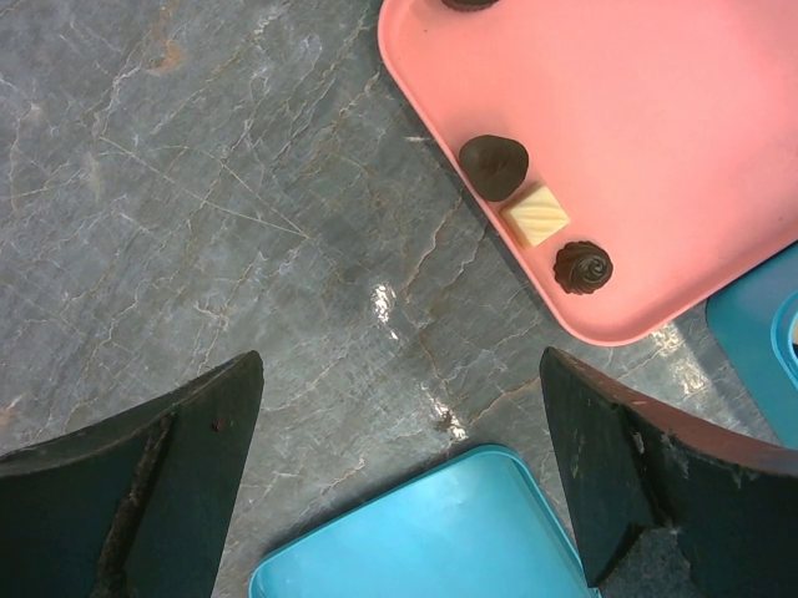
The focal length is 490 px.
The straight-line distance between the gripper tips and the dark swirl at pixel x=582, y=267 is 13.9 centimetres.
The off-center distance of the pink tray at pixel x=652, y=111 from the gripper centerline is 12.9 centimetres right.
Compared with the fingertips, the blue lid at pixel x=471, y=528 sits off to the side by 4.1 centimetres right.
The distance separating the white square chocolate at pixel x=536, y=217 from the fingertips is 13.1 centimetres.
Only counting the approach direction, the dark chocolate at pixel x=494, y=162 is forward of the fingertip plane by 12.3 centimetres.
